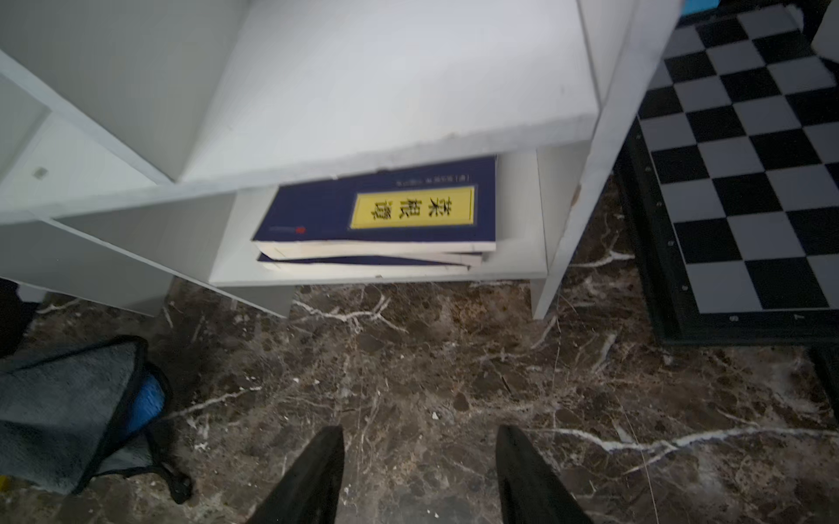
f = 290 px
- tcp to the checkered board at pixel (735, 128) along the approach axis, how far
Answer in cm.
- About 25.3 cm.
- I'm trying to aim at the checkered board — tell me the sideways and up/down shift. Answer in cm.
- Right 30.5 cm, then up 7.5 cm.
